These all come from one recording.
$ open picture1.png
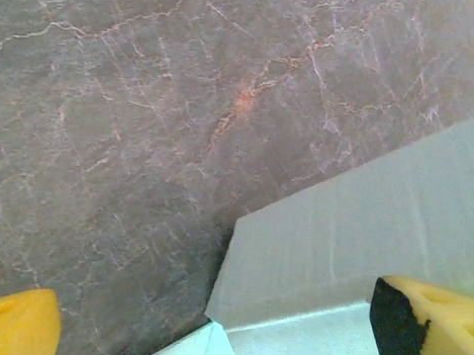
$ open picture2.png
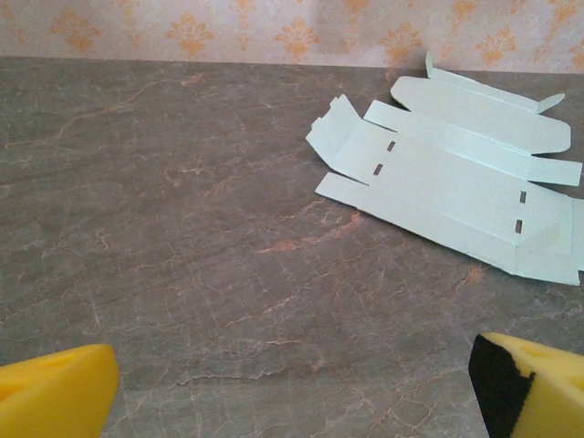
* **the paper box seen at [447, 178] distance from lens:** 37.9 centimetres
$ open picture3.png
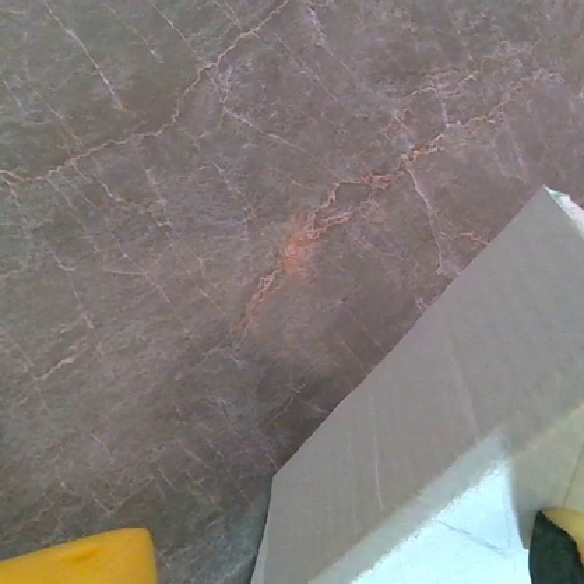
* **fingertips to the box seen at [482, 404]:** 3.3 centimetres
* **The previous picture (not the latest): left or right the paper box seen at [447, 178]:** Right
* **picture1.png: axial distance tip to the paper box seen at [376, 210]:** 2.6 centimetres
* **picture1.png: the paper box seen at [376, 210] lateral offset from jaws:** 4.6 centimetres right
